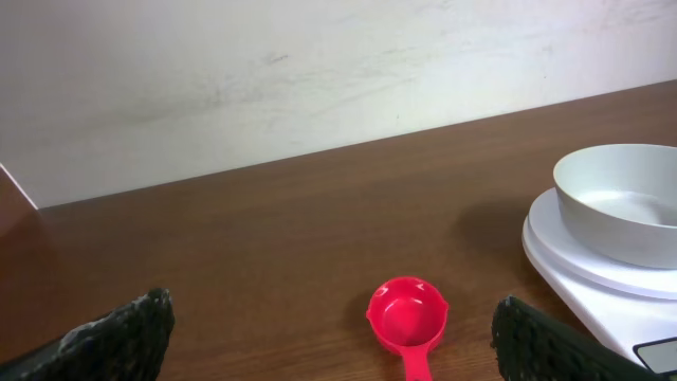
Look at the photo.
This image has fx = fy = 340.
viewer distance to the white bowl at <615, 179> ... 30.6 centimeters.
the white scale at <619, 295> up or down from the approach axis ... Down.
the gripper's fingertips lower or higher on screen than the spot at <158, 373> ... Higher.
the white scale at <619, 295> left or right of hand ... Right.
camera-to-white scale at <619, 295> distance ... 24.0 centimeters.
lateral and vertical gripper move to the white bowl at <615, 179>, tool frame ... 24.9 centimeters right, 5.3 centimeters down.
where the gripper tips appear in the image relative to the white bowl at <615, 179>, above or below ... Below.
